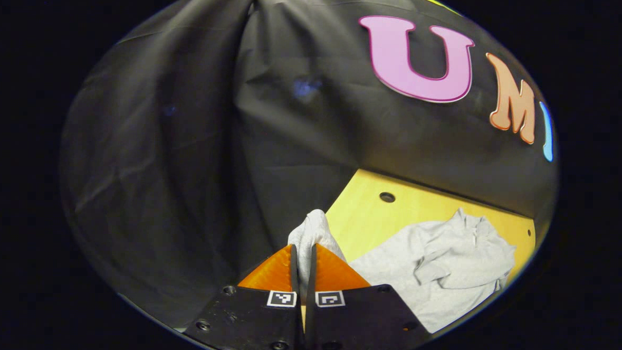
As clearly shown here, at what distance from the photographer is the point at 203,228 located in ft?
1.351

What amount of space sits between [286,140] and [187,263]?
572mm

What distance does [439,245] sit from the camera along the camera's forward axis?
0.268m

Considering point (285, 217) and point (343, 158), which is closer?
point (343, 158)

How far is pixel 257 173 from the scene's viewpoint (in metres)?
0.623

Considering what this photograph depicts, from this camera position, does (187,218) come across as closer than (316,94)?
Yes

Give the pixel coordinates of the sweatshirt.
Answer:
[442, 271]

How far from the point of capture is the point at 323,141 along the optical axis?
0.548 m

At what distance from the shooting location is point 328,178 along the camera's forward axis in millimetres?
624

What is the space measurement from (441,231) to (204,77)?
726 mm

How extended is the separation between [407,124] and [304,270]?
1.621ft

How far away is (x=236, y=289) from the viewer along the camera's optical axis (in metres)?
0.059

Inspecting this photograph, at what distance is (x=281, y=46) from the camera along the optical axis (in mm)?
363

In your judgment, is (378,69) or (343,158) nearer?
(378,69)

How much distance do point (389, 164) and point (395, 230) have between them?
0.267 metres

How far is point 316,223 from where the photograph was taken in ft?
0.515

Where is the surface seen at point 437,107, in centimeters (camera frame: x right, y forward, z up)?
(36.4, 34.7, 21.4)

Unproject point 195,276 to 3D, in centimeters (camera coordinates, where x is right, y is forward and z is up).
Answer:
(-38.8, 37.4, -39.9)
